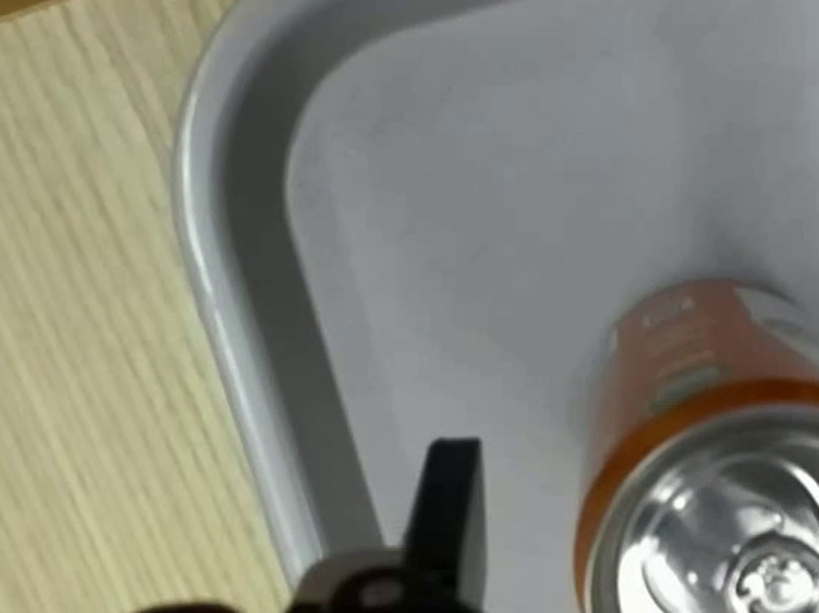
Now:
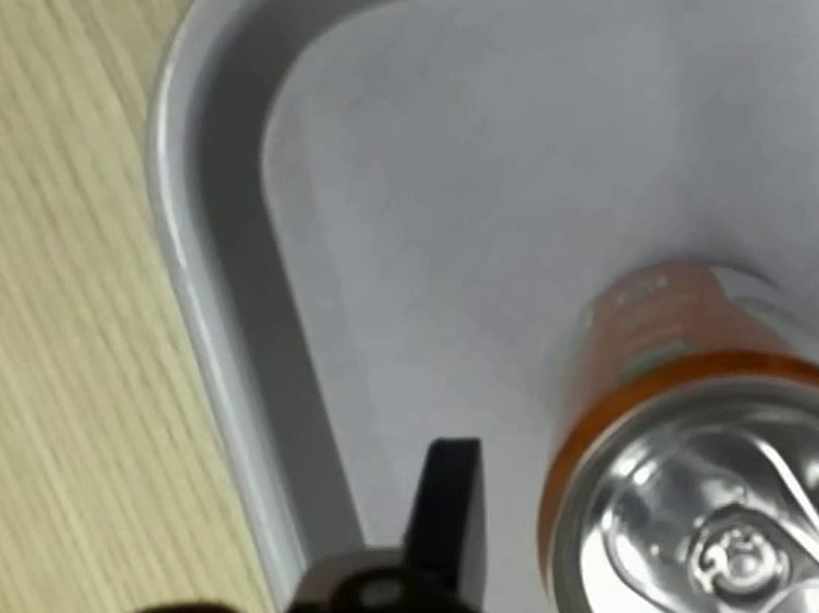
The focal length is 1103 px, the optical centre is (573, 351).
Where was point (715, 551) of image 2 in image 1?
[752, 578]
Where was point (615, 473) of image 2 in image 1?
[652, 501]
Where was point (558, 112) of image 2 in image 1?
[579, 135]
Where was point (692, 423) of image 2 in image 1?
[728, 451]
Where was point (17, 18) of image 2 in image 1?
[42, 48]
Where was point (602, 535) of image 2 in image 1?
[640, 563]
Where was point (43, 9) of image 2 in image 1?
[68, 39]
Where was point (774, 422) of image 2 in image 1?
[807, 448]
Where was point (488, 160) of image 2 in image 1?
[510, 183]
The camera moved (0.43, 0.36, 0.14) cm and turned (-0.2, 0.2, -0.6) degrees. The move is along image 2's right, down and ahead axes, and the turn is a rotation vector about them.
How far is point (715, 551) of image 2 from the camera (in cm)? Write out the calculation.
Match in image 1: (752, 578)
Lens distortion: small
With the camera's turn undone = (752, 578) rotated by (0.2, -0.2, 0.6) degrees = (746, 576)
Disparity in x = 746 - 715 = 31 px
Pixels from centre = 746 - 573 = 173 px
Depth = (focal length * move right - pixels from centre * move ahead) / disparity = (1103 * 0.43 - 173 * 0.14) / 31 = (474.29 - 24.22) / 31 = 450.07 / 31 = 14.5 cm
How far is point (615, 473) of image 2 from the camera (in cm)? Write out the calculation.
Match in image 1: (652, 501)
Lens distortion: small
With the camera's turn undone = (652, 501) rotated by (0.2, -0.2, 0.6) degrees = (647, 498)
Disparity in x = 647 - 615 = 32 px
Pixels from centre = 647 - 573 = 74 px
Depth = (focal length * move right - pixels from centre * move ahead) / disparity = (1103 * 0.43 - 74 * 0.14) / 32 = (474.29 - 10.36) / 32 = 463.93 / 32 = 14.5 cm
